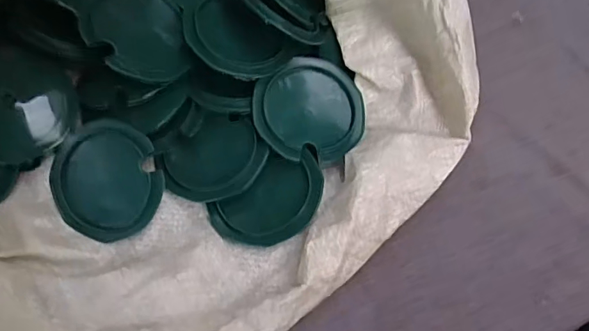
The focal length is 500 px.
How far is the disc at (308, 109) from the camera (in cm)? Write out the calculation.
Edge pixels: (251, 110), (365, 111)
Actual size ≈ 7.7 cm
Size in pixels = √((365 - 251)² + (111 - 110)²) = 114 px
Depth = focal length × actual size / size in pixels = 500 × 7.7 / 114 = 33.8 cm
